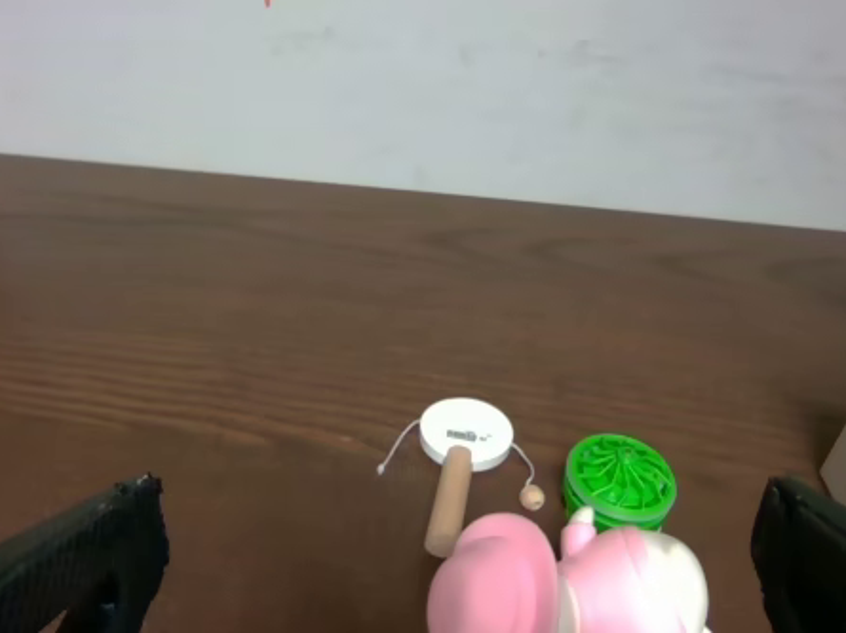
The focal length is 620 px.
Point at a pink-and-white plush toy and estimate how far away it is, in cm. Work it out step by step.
Pixel: (626, 586)
Opposite edges: (440, 570), (700, 570)
Apparent span = 700 - 440 = 260 px
Physical span ≈ 9.9 cm
Depth = focal length × physical span / apparent span = 620 × 9.9 / 260 = 23.6 cm
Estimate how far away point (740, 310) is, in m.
0.469
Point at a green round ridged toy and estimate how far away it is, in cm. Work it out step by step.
Pixel: (618, 472)
Opposite edges: (565, 481), (673, 481)
Apparent span = 673 - 565 = 108 px
Physical span ≈ 5.2 cm
Depth = focal length × physical span / apparent span = 620 × 5.2 / 108 = 29.9 cm
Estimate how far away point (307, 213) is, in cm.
56.1
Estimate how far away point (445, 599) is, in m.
0.210
